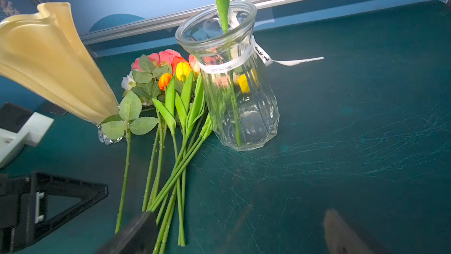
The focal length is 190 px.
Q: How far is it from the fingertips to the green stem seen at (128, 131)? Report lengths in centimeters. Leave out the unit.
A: 34.2
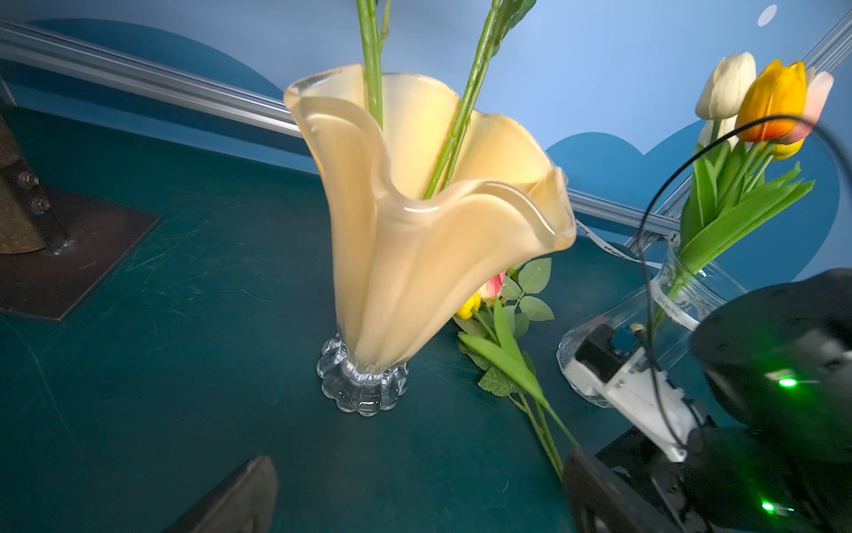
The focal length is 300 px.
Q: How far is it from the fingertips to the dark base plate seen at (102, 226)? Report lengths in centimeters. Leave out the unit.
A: 37.6
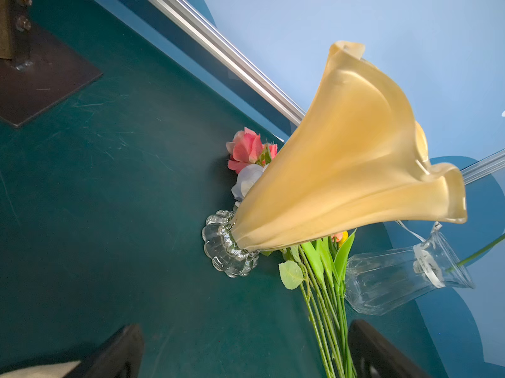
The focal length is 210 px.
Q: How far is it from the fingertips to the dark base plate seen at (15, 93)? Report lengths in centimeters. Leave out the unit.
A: 28.3
